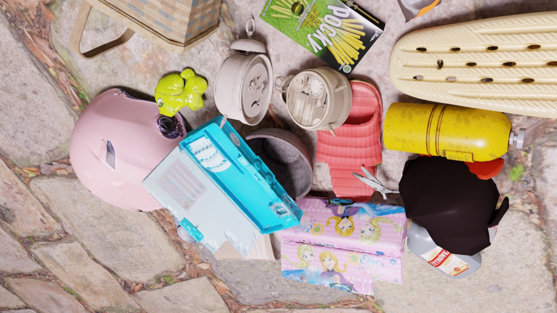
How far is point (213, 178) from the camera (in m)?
0.62
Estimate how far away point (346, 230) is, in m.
0.66
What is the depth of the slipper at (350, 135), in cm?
63.6
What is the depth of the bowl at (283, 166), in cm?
68.3
